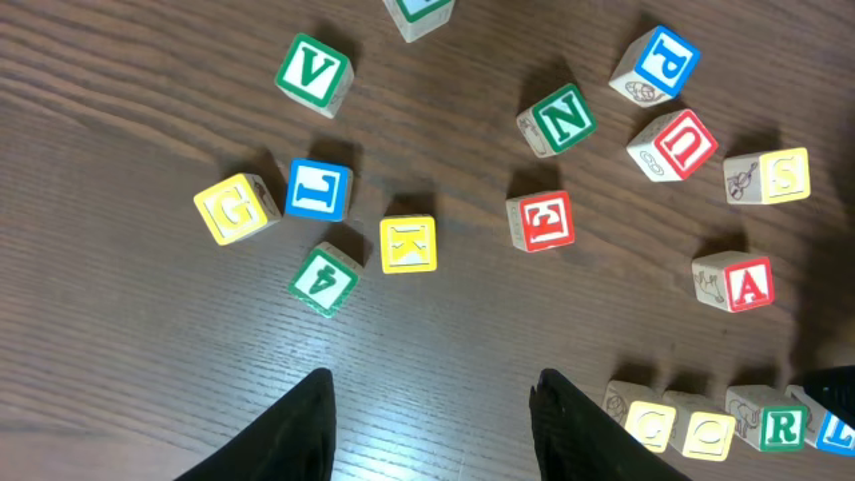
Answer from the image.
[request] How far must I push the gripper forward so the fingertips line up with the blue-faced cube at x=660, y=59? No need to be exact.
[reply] about 7 in
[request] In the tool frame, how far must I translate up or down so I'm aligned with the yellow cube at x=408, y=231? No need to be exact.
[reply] 1 in down
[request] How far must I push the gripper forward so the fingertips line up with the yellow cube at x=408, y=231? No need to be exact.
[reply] about 6 in
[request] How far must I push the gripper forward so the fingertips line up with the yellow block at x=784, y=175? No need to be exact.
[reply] about 7 in
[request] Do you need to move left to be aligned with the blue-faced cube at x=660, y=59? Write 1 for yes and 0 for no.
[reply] 0
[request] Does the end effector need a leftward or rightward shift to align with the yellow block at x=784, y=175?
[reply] right
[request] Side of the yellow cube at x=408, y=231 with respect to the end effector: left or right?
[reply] left
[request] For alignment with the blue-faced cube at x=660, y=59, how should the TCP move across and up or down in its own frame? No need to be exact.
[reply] 5 in to the right and 2 in up
